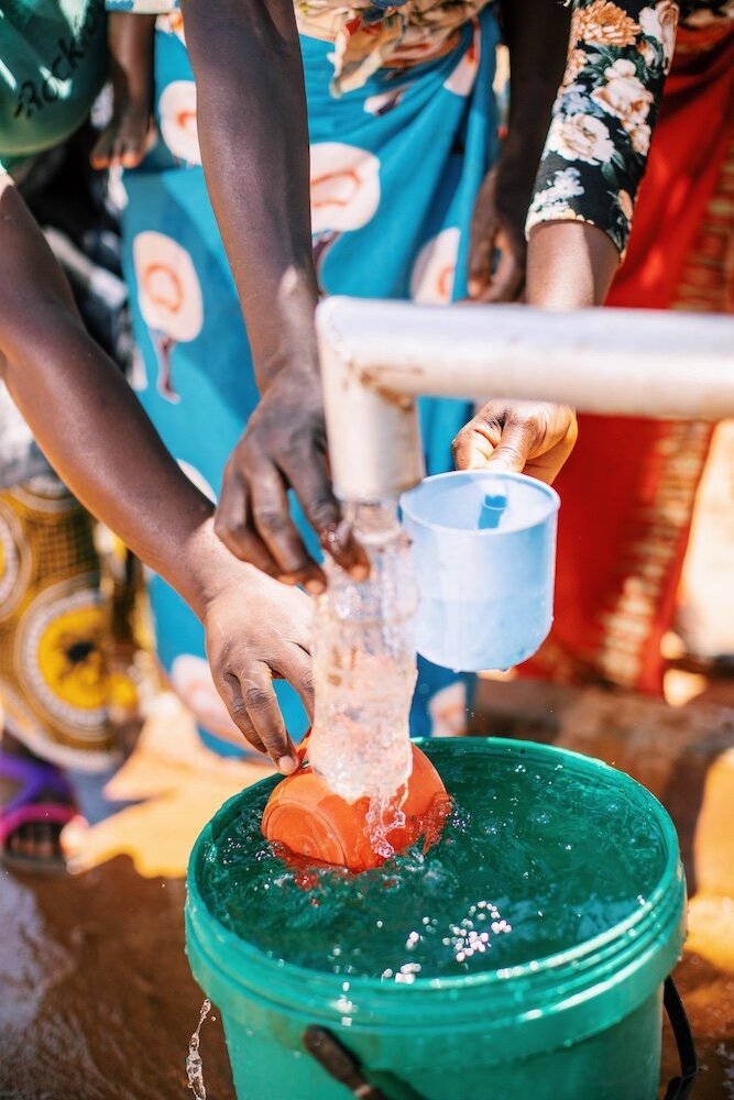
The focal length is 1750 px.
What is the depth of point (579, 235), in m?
1.312
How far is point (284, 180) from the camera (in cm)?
117.2
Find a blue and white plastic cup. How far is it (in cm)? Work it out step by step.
Location: (482, 567)
Edge pixels: (482, 470), (482, 668)
Size in the image = 668 − 470 = 198 px
Actual size ≈ 12.0 cm
Depth = focal length × actual size / size in the image = 1750 × 12.0 / 198 = 106.1 cm
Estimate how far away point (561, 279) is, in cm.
130.0
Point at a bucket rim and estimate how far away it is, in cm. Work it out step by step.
Location: (534, 970)
Edge pixels: (190, 926), (683, 887)
Size in the image = √((683 − 190)² + (926 − 887)²) = 495 px
Actual size ≈ 28.7 cm
Depth = focal length × actual size / size in the image = 1750 × 28.7 / 495 = 101.5 cm
